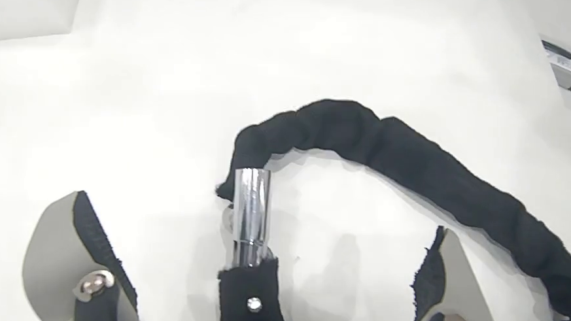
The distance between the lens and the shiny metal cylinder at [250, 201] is 14.8cm.
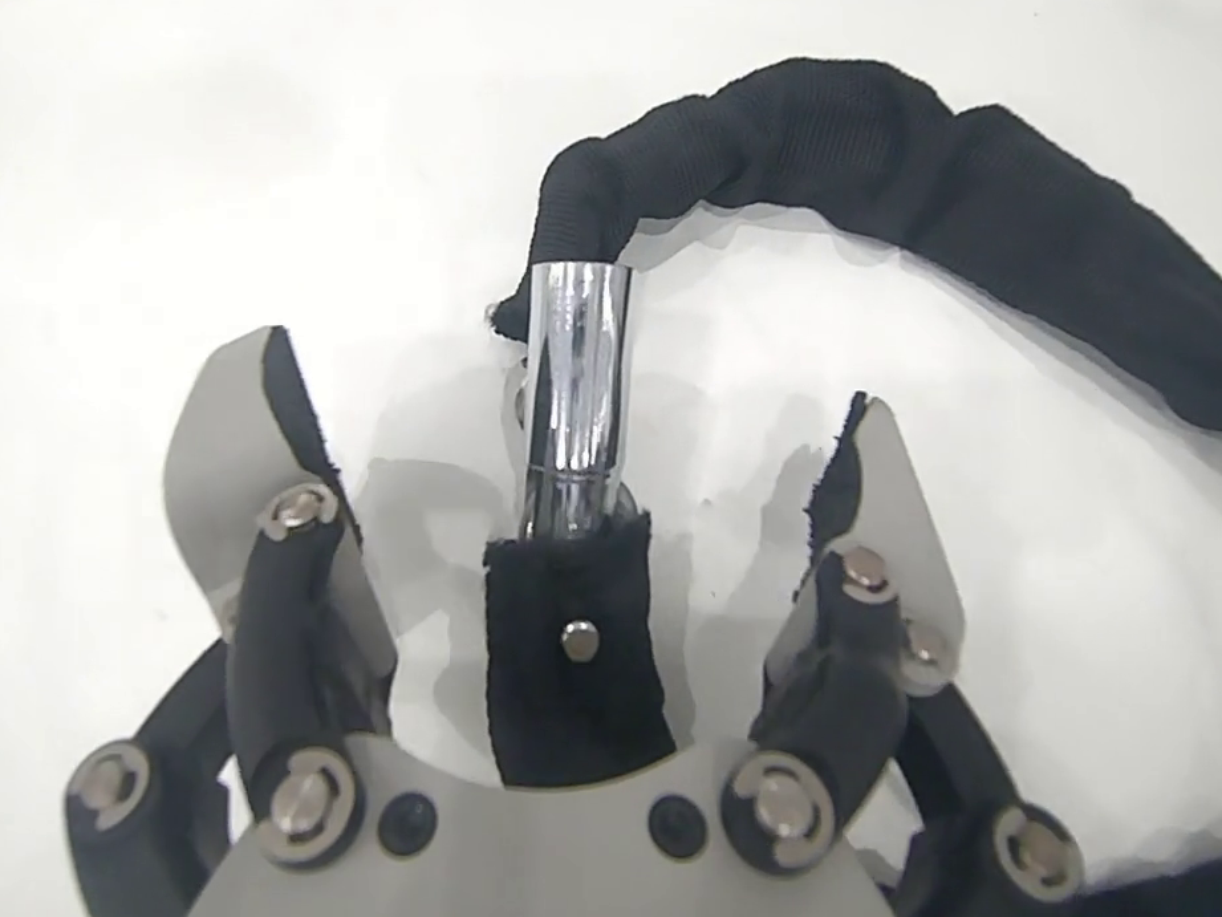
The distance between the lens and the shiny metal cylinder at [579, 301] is 10.5cm.
